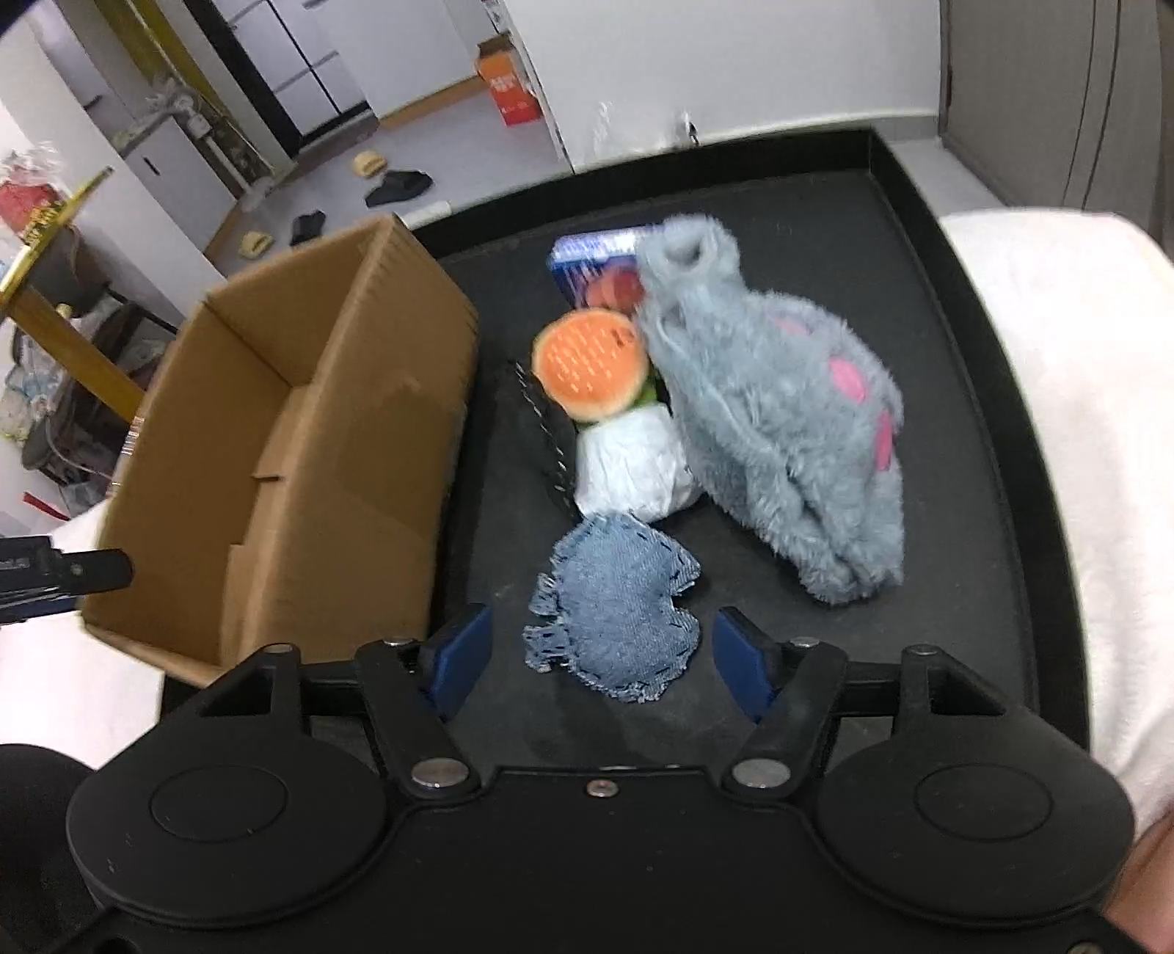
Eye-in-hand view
Tell me the width of the blue denim pouch in the real world. Use inches.
Answer: 2.4
Which one's further back, the blue denim pouch or the orange round plush?
Answer: orange round plush
How far back from the lens is the black tray? Use inches.
Answer: 7.0
Camera distance of the small blue packet? Use inches.
Answer: 8.2
